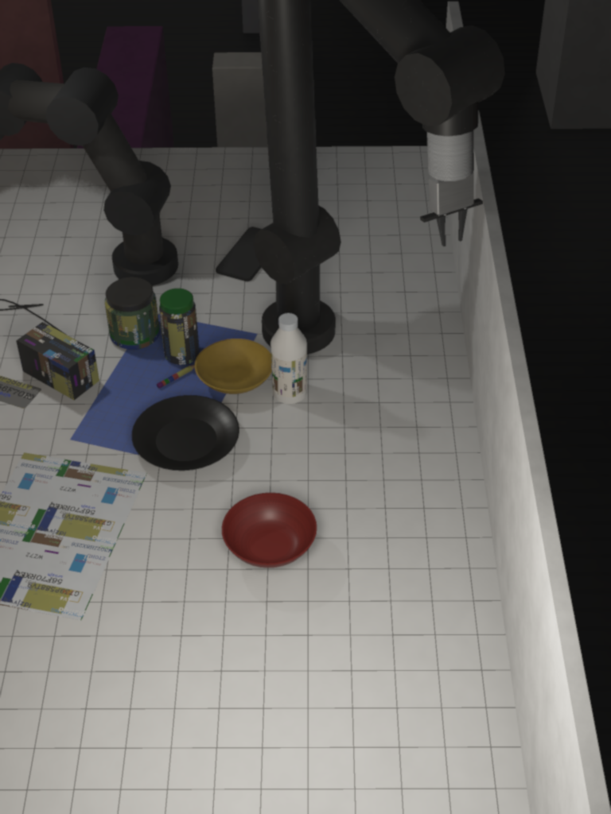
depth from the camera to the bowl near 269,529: 1.91 m
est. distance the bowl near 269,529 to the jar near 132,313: 0.49 m
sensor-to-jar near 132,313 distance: 2.16 m
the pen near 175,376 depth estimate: 2.16 m
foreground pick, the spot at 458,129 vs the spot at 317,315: The spot at 458,129
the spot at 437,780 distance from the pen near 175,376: 0.86 m
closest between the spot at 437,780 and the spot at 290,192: The spot at 437,780
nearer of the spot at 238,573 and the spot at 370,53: The spot at 238,573
